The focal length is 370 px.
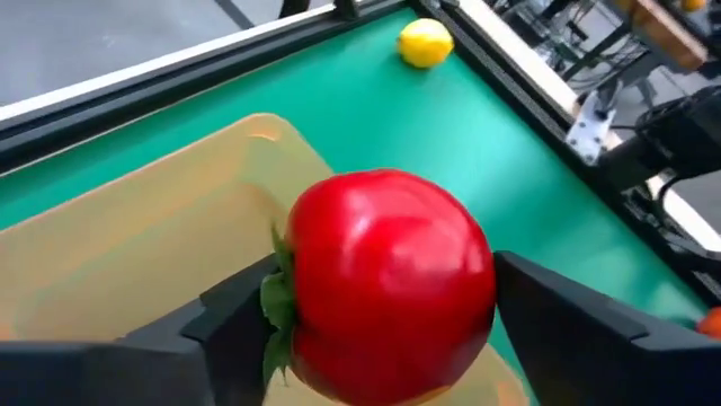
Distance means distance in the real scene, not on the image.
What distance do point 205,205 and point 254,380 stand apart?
0.674 feet

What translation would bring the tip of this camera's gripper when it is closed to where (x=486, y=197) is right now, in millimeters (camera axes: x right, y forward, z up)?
(122, 283, 28)

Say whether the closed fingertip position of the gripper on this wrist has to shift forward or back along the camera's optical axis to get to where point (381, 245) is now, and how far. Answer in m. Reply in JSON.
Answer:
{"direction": "back", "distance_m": 0.028}

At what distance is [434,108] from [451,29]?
15.1cm

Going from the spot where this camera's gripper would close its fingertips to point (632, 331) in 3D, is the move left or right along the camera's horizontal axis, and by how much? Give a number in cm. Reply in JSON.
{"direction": "right", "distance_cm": 3.5}

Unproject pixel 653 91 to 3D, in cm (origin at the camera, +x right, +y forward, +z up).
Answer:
(249.4, 309.2, 97.9)

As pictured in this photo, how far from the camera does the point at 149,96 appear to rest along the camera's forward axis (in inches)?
10.46

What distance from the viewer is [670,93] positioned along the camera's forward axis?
303.8 centimetres

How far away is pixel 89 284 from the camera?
210mm

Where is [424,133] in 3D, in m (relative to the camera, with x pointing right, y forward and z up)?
(0.066, 0.396, 0.079)

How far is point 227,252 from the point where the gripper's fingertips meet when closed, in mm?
177

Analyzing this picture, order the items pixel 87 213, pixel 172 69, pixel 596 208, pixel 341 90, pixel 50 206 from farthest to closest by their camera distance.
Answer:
pixel 596 208 → pixel 341 90 → pixel 172 69 → pixel 50 206 → pixel 87 213

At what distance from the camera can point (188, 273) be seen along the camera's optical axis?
0.236m

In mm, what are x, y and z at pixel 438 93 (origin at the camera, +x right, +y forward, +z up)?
(92, 440, 137)

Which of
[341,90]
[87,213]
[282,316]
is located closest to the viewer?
[282,316]

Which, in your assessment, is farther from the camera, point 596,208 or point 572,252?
point 596,208

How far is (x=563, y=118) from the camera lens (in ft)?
1.699

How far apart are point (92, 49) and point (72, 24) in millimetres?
116

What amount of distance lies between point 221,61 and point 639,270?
52.7 cm

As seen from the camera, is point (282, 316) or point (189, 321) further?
point (282, 316)

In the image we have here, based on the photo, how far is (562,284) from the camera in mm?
80

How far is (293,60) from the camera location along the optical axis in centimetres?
36.1

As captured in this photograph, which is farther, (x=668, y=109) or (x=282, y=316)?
(x=668, y=109)

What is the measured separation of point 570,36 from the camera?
238.3 cm

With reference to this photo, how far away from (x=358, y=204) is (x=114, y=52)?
5.052ft

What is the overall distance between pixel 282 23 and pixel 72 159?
0.228m

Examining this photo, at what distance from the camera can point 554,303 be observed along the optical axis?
76 millimetres
